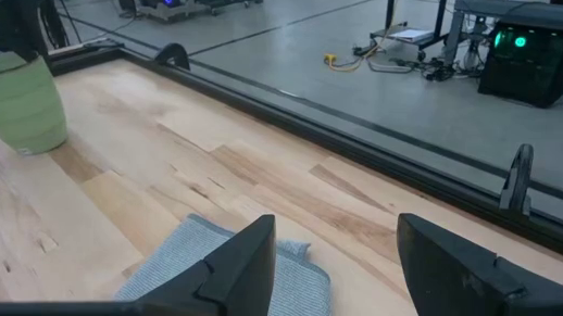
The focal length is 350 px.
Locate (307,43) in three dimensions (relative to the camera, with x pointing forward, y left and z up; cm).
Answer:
(347.7, -25.6, 112.0)

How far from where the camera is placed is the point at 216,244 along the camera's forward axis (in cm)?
28.9

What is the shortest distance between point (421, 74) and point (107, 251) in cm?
281.6

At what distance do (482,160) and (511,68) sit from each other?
888 millimetres

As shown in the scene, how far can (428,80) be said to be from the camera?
2.615 metres

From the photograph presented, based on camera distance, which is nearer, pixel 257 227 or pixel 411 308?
pixel 257 227

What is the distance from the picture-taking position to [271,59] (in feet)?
10.472

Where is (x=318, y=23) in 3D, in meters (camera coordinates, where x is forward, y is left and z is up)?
(4.087, -0.439, 1.559)

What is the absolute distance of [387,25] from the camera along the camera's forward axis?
331.6 cm

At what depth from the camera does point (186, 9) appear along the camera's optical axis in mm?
4433

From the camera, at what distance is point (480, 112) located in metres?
2.164

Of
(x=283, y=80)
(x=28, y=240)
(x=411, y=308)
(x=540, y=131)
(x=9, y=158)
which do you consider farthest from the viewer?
(x=283, y=80)

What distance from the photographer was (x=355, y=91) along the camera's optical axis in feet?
8.310

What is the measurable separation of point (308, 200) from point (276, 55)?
10.093ft

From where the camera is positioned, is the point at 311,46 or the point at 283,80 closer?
the point at 283,80

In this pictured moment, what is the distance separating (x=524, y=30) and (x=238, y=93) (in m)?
2.300

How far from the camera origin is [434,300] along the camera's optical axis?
0.080 m

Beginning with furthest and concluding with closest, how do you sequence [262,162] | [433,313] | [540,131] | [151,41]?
[151,41] > [540,131] > [262,162] > [433,313]

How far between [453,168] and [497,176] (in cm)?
19.8

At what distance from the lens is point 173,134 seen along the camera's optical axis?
0.473 metres

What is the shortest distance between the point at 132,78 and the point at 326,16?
4.004 metres

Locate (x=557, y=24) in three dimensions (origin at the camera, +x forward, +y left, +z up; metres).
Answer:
(1.958, -1.609, 0.782)
